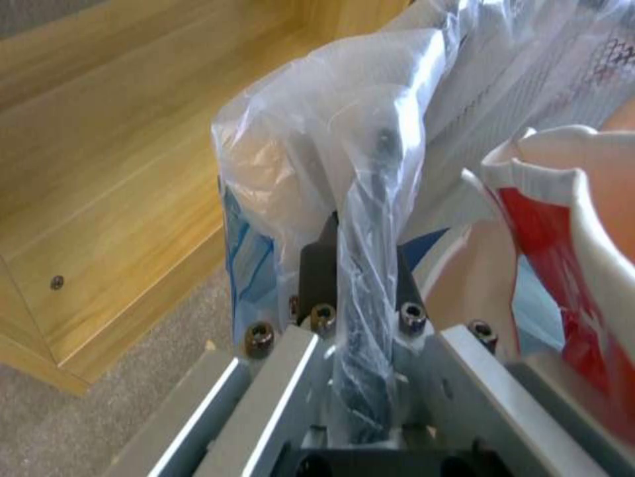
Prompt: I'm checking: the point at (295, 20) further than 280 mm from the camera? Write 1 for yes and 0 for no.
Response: 1

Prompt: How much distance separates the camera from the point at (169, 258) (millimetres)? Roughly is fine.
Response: approximately 382 mm

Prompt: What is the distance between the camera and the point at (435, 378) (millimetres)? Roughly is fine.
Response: approximately 88 mm

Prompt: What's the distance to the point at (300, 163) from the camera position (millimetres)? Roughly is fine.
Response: approximately 134 mm

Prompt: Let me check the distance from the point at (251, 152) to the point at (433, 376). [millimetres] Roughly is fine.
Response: approximately 99 mm

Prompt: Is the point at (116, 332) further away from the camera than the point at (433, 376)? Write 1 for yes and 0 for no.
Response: 1

